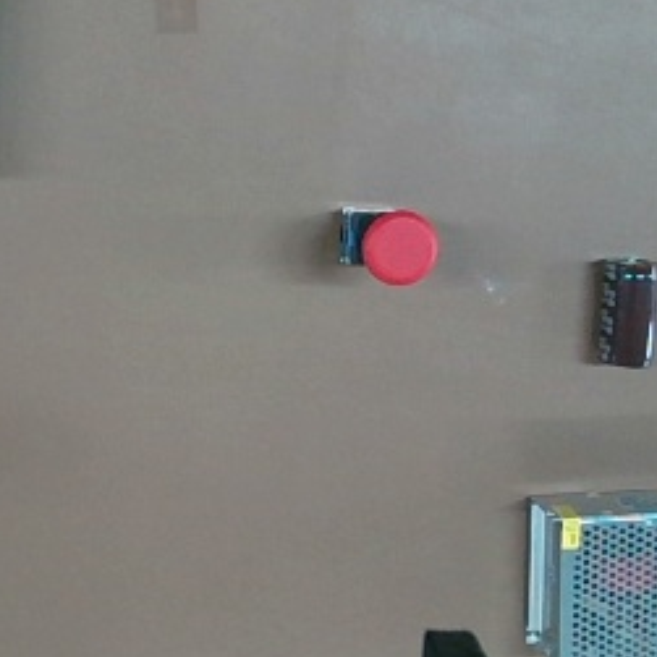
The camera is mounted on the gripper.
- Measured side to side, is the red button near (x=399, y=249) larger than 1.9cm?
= yes
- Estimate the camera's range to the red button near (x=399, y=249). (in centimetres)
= 51.9
